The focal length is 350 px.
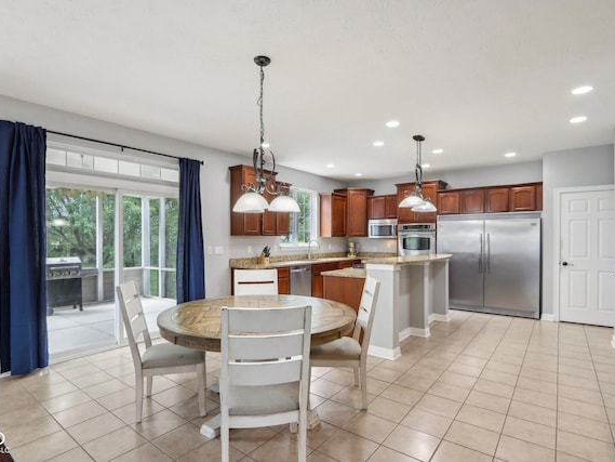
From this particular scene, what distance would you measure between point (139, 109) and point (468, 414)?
13.1 feet

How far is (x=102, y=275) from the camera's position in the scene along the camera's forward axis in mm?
4094

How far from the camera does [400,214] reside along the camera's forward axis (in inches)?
276

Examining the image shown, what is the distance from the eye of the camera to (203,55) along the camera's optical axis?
2.52m

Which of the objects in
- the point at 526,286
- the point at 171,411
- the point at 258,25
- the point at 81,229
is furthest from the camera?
the point at 526,286

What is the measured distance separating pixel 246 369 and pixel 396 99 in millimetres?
2726

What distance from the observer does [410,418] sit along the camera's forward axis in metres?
2.52

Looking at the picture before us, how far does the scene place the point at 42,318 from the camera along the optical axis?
3357mm

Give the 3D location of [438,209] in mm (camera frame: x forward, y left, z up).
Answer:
(6566, -2443, 404)

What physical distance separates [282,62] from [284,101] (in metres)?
0.74

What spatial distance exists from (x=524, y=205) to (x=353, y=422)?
4.90 meters

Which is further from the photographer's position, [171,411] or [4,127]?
[4,127]

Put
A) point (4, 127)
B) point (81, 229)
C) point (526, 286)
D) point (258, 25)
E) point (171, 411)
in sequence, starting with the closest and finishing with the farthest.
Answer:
point (258, 25) → point (171, 411) → point (4, 127) → point (81, 229) → point (526, 286)

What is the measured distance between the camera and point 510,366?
3511 mm

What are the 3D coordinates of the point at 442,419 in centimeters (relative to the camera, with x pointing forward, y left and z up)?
(250, -96, -134)

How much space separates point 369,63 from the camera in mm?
2625

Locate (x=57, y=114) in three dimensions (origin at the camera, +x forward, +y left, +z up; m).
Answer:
(3.57, 2.55, 1.19)

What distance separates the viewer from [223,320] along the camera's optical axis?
5.54 ft

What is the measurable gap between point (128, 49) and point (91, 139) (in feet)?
5.82

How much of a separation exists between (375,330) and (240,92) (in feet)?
9.21

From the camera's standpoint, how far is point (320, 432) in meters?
2.33

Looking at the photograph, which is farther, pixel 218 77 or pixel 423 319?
pixel 423 319

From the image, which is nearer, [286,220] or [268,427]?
[268,427]
